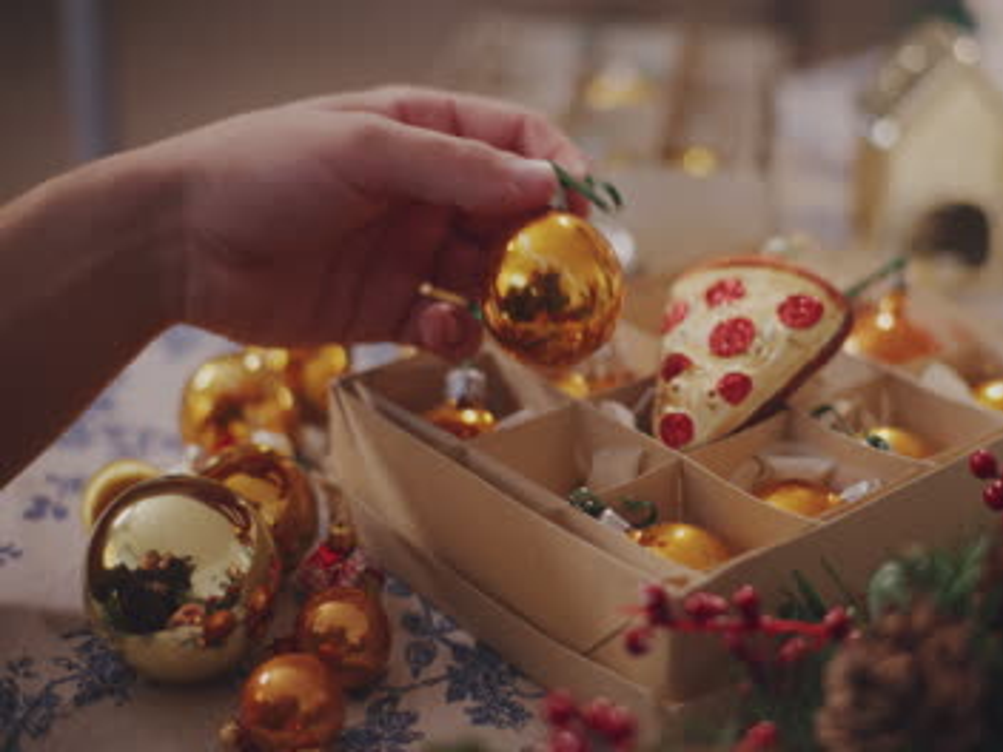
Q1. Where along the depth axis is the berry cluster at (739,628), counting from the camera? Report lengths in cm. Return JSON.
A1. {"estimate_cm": 56.4}

